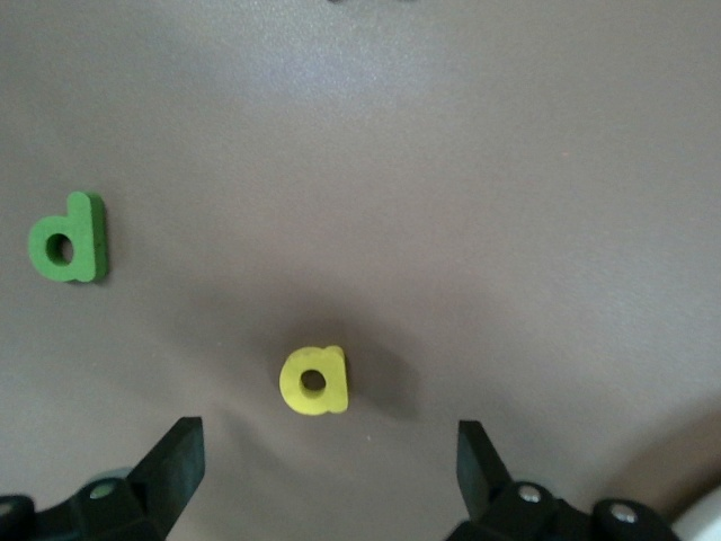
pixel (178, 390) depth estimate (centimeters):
17.2
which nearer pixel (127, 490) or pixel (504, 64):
pixel (127, 490)
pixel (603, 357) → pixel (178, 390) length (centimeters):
16.7
